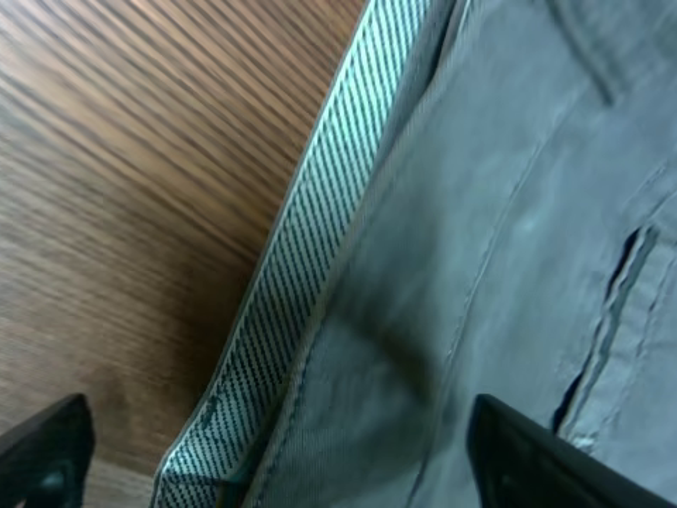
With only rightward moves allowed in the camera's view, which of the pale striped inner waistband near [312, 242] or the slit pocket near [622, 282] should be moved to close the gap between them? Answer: the pale striped inner waistband
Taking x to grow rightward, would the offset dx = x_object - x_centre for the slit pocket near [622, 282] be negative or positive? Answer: positive
